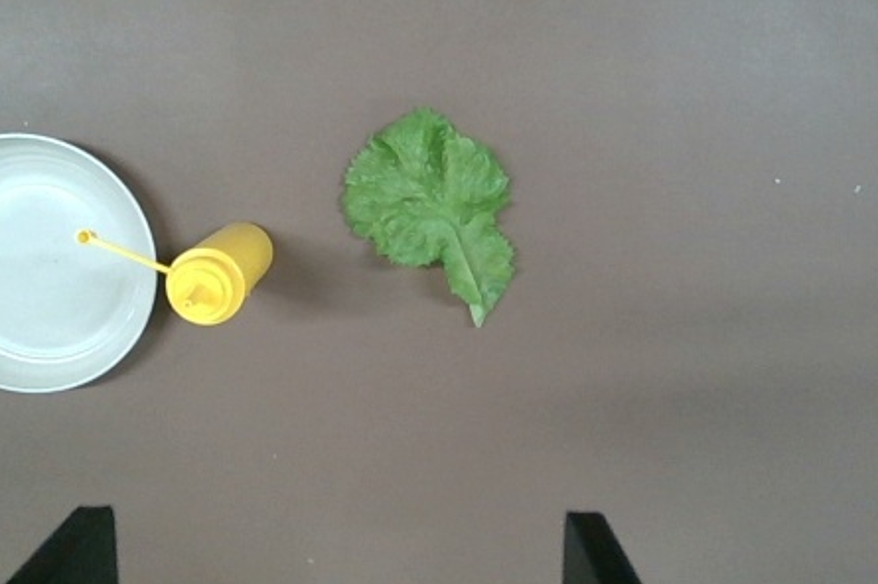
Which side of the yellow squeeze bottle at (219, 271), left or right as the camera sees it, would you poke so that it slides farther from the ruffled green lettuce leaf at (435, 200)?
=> right
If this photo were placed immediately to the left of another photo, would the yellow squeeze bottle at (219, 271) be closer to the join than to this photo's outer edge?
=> no
